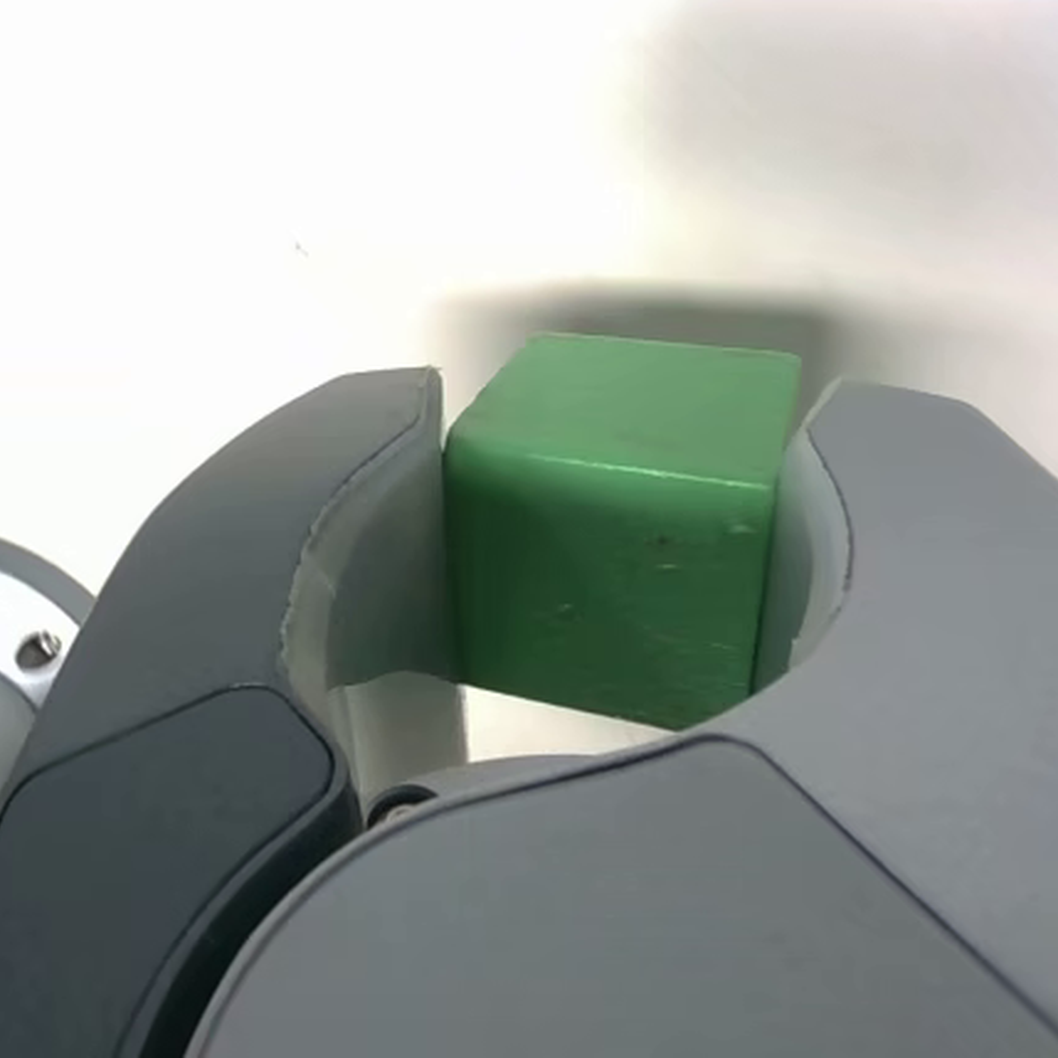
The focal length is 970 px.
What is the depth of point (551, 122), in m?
0.177
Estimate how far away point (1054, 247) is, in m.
0.164
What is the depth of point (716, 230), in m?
0.179
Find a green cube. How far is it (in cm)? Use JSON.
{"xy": [612, 464], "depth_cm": 10.7}
